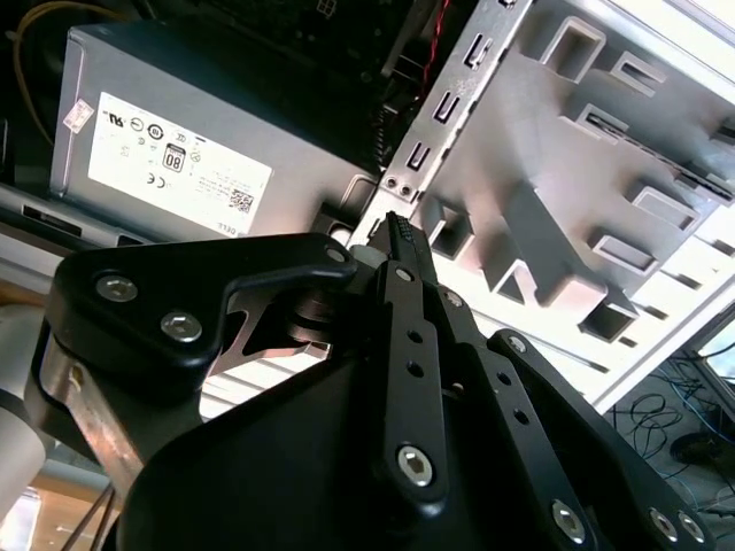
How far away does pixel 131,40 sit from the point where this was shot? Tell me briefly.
The depth is 19.6 centimetres.
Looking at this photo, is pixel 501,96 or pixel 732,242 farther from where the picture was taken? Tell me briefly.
That's pixel 732,242.
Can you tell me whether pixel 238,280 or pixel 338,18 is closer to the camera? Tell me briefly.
Pretty sure it's pixel 238,280.
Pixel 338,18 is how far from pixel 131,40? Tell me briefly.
About 14.5 centimetres.
